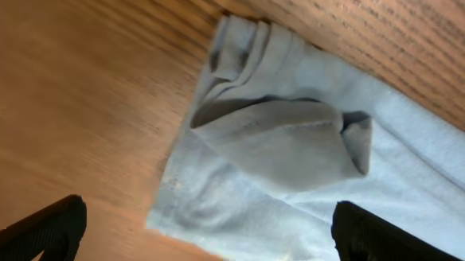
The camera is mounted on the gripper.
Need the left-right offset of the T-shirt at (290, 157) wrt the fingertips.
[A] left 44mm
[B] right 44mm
[B]
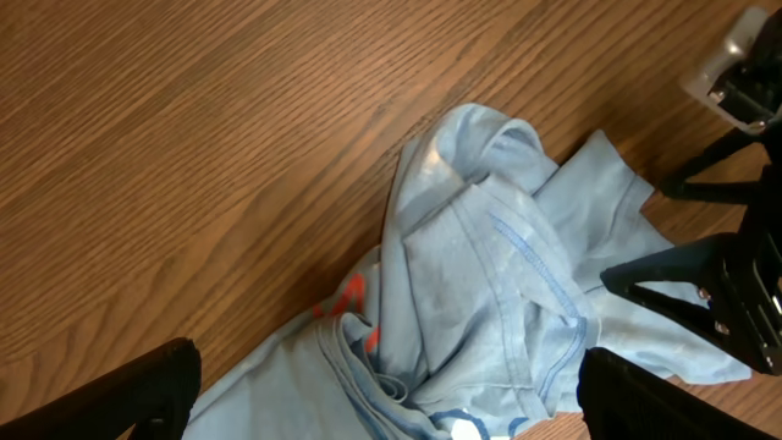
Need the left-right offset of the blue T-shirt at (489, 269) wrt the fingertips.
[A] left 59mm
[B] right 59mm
[B]
